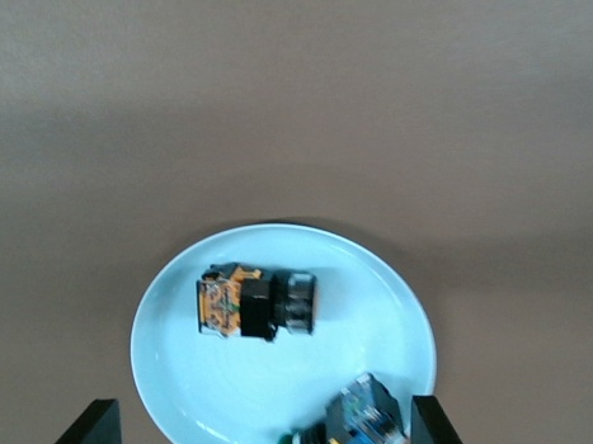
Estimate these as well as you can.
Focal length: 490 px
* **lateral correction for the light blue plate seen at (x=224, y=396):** Left.
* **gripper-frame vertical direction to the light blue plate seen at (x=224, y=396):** Down.
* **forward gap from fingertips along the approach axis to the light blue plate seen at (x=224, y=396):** 15.5 centimetres.
